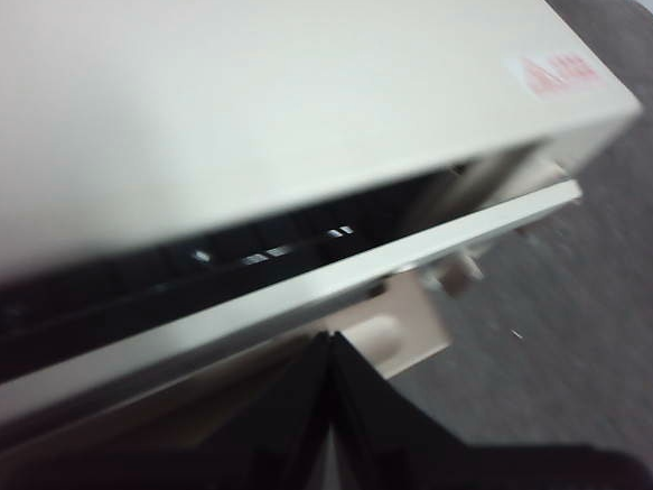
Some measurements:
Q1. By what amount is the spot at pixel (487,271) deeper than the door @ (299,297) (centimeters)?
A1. 27.5 centimeters

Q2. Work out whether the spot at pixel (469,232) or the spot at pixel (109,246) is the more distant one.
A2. the spot at pixel (469,232)

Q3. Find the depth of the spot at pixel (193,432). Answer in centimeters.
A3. 18.4 centimeters

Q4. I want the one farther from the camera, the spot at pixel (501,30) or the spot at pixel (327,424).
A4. the spot at pixel (501,30)

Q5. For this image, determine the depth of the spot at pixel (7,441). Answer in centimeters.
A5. 12.2 centimeters

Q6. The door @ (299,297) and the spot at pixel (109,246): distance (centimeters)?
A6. 5.2 centimeters

